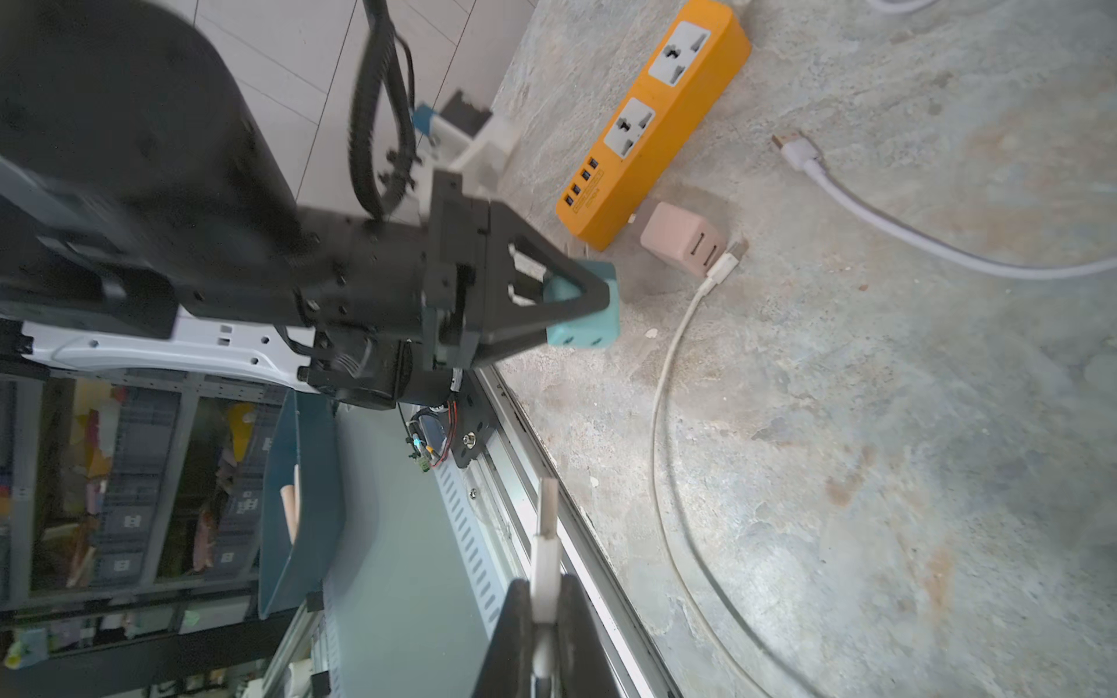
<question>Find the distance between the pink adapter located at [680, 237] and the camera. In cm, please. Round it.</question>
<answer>That's 23 cm.</answer>
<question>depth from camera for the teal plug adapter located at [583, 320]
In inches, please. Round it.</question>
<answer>Close to 9 in.</answer>
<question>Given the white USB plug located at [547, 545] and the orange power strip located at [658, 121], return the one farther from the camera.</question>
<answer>The orange power strip, it's more distant.</answer>
